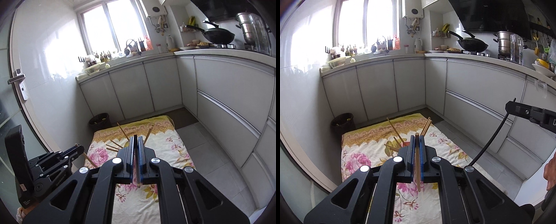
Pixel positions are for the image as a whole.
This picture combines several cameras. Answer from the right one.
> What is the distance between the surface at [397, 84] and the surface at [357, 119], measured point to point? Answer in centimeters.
Just about 62.3 centimeters.
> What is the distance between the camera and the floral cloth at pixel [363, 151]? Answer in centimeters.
49.5 centimeters from the camera.
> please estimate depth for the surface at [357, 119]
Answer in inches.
Around 43.2 inches.
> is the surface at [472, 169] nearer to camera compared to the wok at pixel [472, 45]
yes
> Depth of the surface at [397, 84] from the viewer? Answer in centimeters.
About 118.0 centimeters.
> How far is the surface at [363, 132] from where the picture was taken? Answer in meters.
Close to 0.631 meters.
